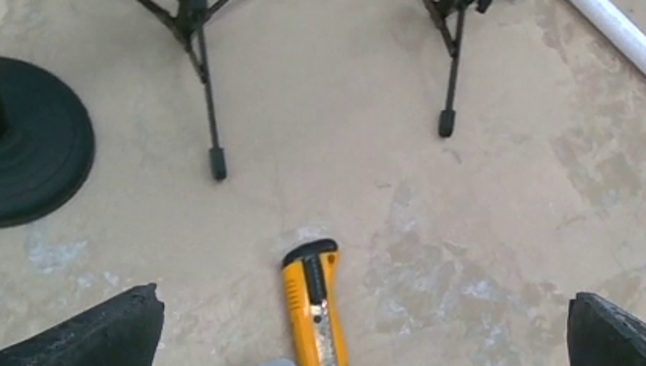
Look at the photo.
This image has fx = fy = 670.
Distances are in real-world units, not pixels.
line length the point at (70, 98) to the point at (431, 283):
26.8 centimetres.
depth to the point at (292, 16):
53.2 centimetres.
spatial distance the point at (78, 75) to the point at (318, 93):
16.5 centimetres.
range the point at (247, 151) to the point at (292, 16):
12.7 centimetres.
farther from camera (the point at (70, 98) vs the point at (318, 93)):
The point at (318, 93).
